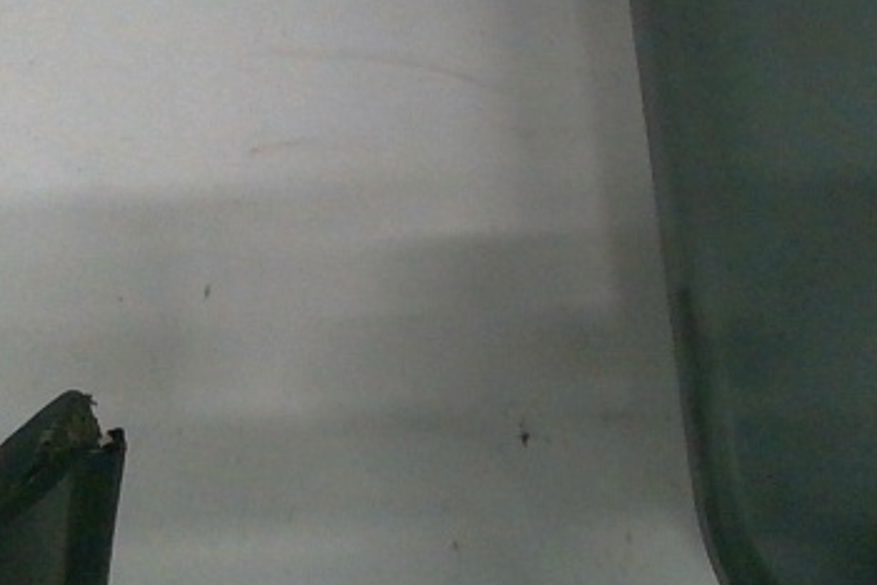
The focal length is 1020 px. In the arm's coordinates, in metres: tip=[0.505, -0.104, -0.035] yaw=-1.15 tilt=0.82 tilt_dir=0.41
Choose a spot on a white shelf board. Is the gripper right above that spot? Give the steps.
White shelf board: at (103, 193)
Spot straight below the gripper: (491, 428)
Gap right in the picture ≈ -0.053 m
Gap up in the picture ≈ 0.034 m
Picture right, in the arm's axes = (cos(yaw), sin(yaw)) = (cos(-1.15), sin(-1.15)) = (0.408, -0.913)
Picture up, in the arm's axes = (-sin(yaw), cos(yaw)) = (0.913, 0.408)
Move = gap right × picture right + gap up × picture up = -0.053 × (0.408, -0.913) + 0.034 × (0.913, 0.408) = (0.009, 0.062) m
Target = tip + move = (0.505, -0.104) + (0.009, 0.062) = (0.514, -0.042) m
Distance to move = √(0.009² + 0.062²) = 0.063 m
Lined up (within 0.02 m)? 0.063 ≥ 0.02, so no
